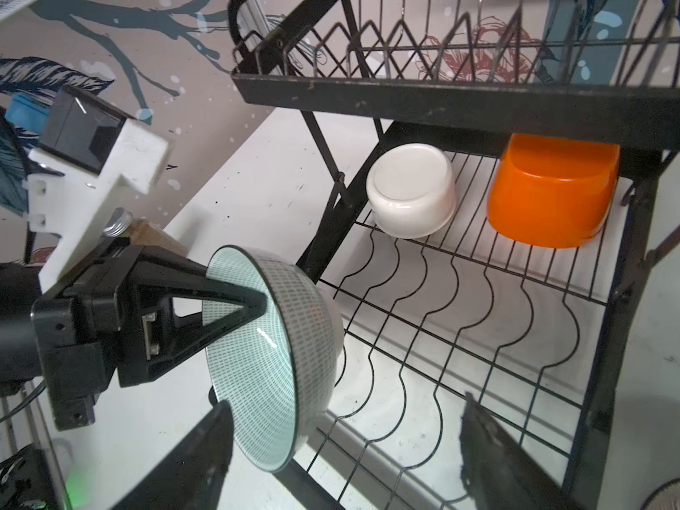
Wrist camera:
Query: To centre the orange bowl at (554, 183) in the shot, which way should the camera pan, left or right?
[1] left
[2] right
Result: [2] right
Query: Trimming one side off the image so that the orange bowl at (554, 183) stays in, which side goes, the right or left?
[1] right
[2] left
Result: [2] left
